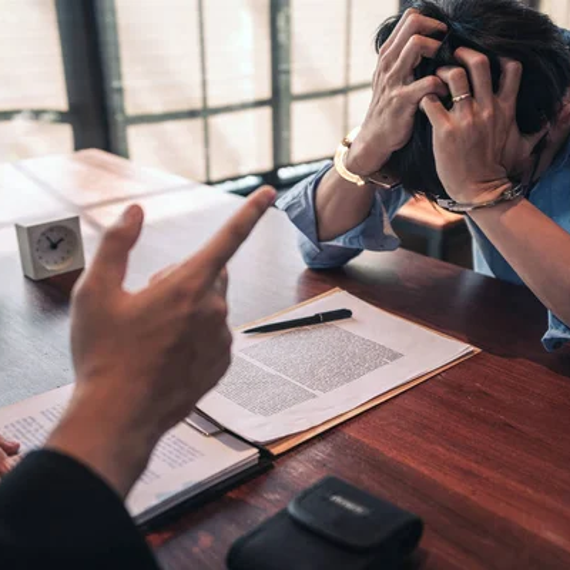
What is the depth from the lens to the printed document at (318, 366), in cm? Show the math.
Opposite edges: (198, 408), (471, 347)
Physical size across the line of sight ≈ 35.6 cm
Size in pixels = √((471 - 198)² + (408 - 347)²) = 280 px
Focal length ≈ 720 px
Distance from the camera = focal length × physical size / size in pixels = 720 × 35.6 / 280 = 91.5 cm
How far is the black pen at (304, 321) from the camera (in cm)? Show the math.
Opposite edges: (243, 333), (351, 312)
Physical size across the line of sight ≈ 15.9 cm
Size in pixels = √((351 - 243)² + (333 - 312)²) = 110 px
Distance from the camera = focal length × physical size / size in pixels = 720 × 15.9 / 110 = 104.1 cm
